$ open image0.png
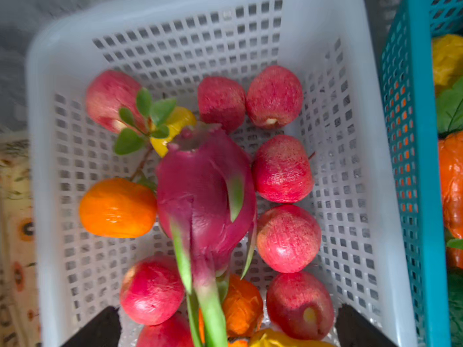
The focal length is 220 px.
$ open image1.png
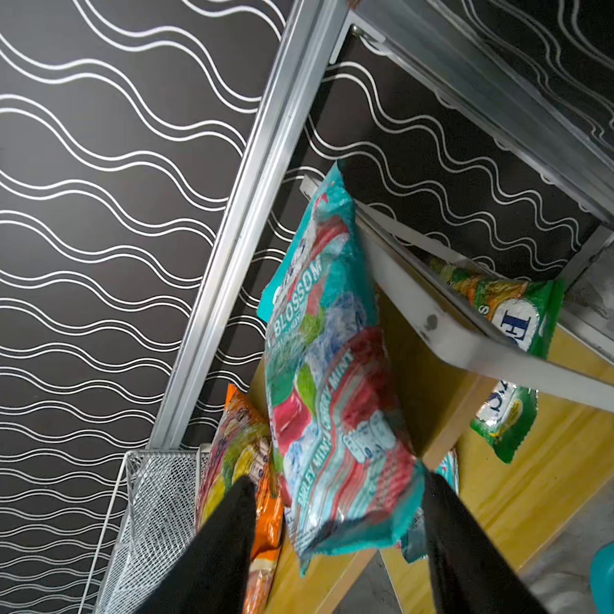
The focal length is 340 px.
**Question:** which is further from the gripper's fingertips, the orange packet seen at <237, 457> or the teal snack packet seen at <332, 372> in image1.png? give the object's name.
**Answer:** orange packet

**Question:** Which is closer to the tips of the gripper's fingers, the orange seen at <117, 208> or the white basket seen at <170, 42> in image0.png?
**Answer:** orange

